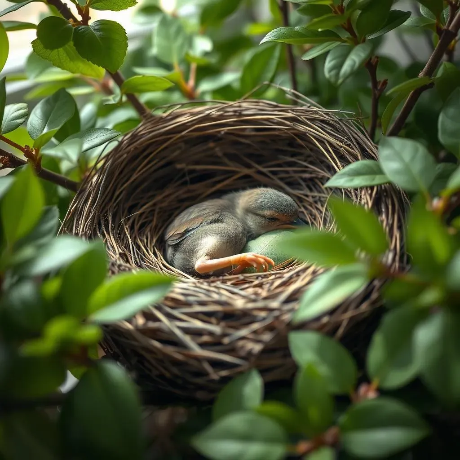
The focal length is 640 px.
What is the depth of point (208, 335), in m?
0.162
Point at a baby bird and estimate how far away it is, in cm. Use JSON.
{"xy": [228, 230], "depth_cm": 22.1}
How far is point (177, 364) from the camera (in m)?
0.163
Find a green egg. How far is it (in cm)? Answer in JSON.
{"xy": [268, 247], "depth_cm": 22.0}
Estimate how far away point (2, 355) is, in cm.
13.6
